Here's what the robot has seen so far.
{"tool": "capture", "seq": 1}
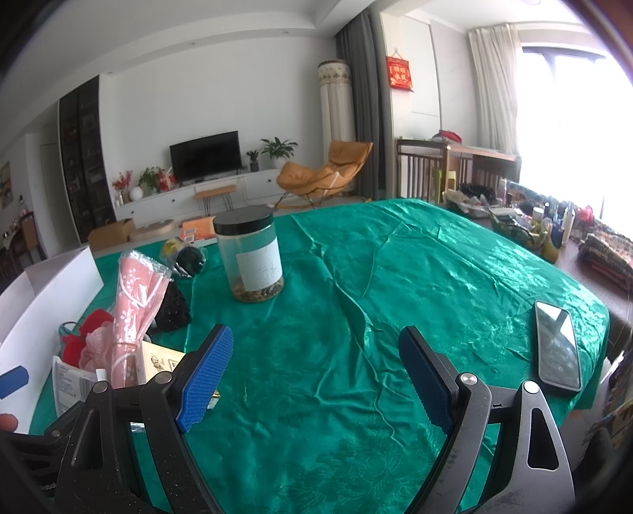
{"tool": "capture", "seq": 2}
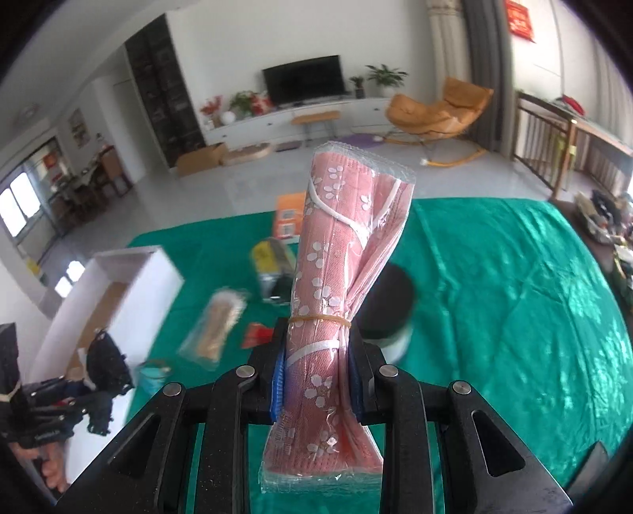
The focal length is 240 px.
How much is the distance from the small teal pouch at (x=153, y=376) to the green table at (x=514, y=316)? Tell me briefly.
Roughly 0.6 metres in a straight line.
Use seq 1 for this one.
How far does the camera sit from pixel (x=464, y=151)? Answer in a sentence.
The camera is 1.6 metres from pixel (x=464, y=151).
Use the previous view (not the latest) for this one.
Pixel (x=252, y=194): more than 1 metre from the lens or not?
Yes.
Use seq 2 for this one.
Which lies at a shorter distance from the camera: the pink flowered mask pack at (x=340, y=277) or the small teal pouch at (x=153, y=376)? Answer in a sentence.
It's the pink flowered mask pack.
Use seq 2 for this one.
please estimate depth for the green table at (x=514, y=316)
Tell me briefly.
0.3 metres, roughly.
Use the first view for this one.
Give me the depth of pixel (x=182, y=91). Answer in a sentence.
The depth is 2.1 metres.
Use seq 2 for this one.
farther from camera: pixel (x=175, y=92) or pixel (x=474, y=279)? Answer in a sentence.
Pixel (x=175, y=92) is the farther one.
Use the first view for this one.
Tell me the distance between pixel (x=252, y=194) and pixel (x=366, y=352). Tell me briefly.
About 2.8 metres.
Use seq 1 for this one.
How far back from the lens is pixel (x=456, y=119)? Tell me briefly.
Depth: 2.0 metres.
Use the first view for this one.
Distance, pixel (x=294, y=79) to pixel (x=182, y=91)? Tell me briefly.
approx 1.4 metres
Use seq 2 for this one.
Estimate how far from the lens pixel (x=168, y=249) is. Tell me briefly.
0.6 metres or so.
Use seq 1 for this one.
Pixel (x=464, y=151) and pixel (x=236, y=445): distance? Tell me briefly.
Estimated: 2.3 metres.
